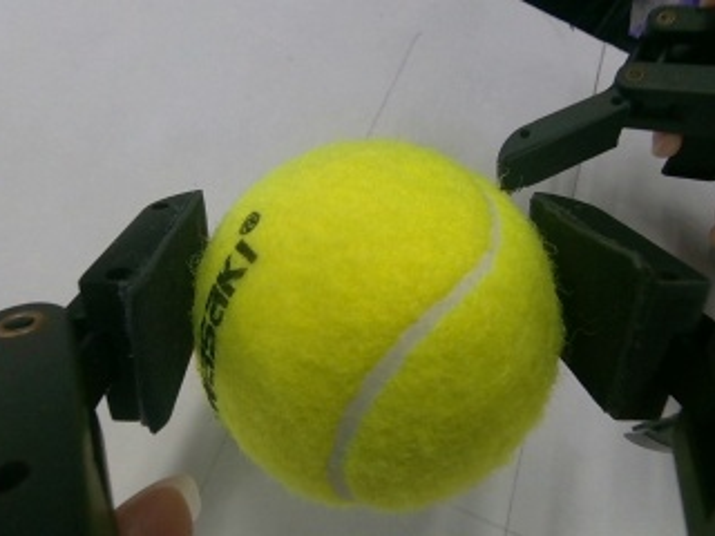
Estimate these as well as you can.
Compare the depth of the surface at <267, 286> and the surface at <673, 474>. Which is farther?
surface at <673, 474>

Distance of the surface at <427, 45> from the lens? I need it in millimeters.
233

Going by depth from the camera, is the surface at <559, 425> the nearer one relative to the surface at <153, 286>? Yes or no?
no

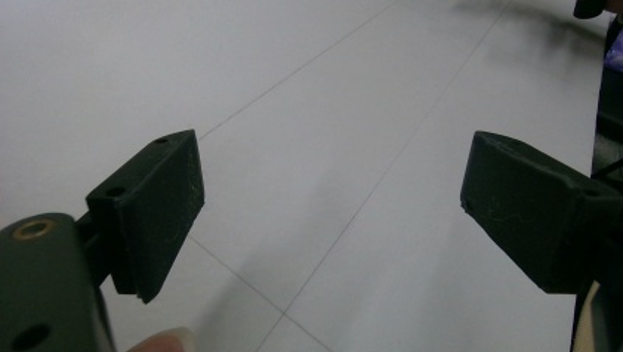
Compare the depth of the surface at <28, 182> and the surface at <45, 80>. Which is farther?
surface at <45, 80>

Distance of the surface at <219, 243> from the lens? I need it in millimeters.
140

Going by depth from the camera, is the surface at <302, 86> the nearer one relative to the surface at <524, 74>? Yes or no?
yes

